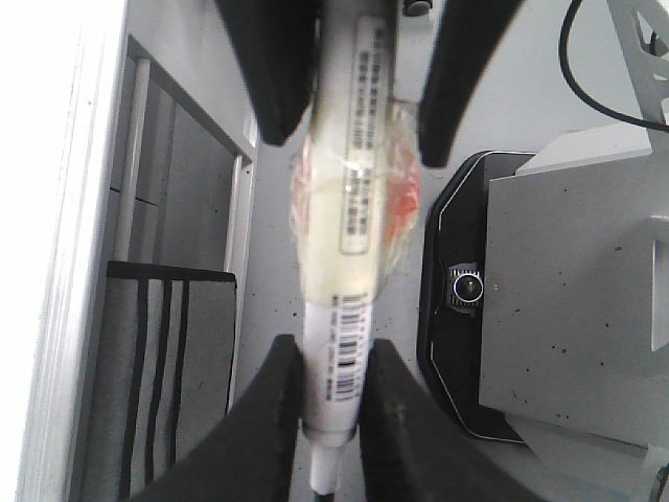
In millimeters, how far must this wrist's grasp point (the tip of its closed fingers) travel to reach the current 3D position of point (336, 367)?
11

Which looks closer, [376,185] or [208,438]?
[208,438]

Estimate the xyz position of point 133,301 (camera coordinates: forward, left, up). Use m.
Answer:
(0.373, 0.145, -0.052)

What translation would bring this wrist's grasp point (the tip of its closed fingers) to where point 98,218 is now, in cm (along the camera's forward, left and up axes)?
(13.7, 11.5, 3.9)

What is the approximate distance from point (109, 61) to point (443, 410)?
893mm

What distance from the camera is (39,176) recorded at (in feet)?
0.782

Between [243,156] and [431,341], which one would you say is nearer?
[243,156]

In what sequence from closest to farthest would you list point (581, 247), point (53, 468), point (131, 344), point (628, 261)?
point (53, 468)
point (131, 344)
point (628, 261)
point (581, 247)

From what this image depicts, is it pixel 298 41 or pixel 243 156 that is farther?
pixel 243 156

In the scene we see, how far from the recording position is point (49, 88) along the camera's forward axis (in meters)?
0.242

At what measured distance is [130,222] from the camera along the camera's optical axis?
377mm

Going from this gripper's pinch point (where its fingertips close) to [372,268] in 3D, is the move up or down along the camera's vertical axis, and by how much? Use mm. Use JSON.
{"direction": "up", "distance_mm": 25}

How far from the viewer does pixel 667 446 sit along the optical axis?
466 millimetres

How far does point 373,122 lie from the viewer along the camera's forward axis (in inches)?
3.72

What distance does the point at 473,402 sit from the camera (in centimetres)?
89.6

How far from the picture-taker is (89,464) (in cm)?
32.8

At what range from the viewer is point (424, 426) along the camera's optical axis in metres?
0.080

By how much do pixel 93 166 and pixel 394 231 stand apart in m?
0.193

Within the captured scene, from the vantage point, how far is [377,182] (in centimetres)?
9.9

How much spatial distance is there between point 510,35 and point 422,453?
1183mm

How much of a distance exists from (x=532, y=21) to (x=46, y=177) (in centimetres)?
111.2

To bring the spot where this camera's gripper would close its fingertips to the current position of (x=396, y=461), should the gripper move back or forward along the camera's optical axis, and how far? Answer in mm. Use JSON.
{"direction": "back", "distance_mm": 42}

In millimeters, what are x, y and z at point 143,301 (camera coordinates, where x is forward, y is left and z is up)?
(385, 142, -53)

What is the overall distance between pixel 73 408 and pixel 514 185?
0.670 meters

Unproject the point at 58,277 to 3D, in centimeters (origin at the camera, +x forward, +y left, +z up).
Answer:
(24.3, 12.9, -2.2)

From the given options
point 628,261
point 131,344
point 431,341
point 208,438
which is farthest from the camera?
point 431,341

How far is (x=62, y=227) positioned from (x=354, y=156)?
0.200 m
